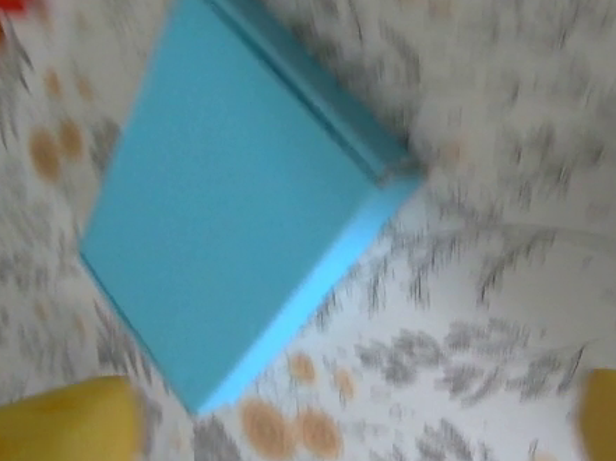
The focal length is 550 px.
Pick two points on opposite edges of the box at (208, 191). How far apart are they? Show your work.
Physical size ≈ 13.1 cm
Endpoints: (132, 119), (322, 298)
Size in the image = √((322 − 132)² + (298 − 119)²) = 261 px
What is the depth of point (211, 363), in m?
0.280
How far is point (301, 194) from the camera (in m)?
0.223
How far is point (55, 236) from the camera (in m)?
0.409
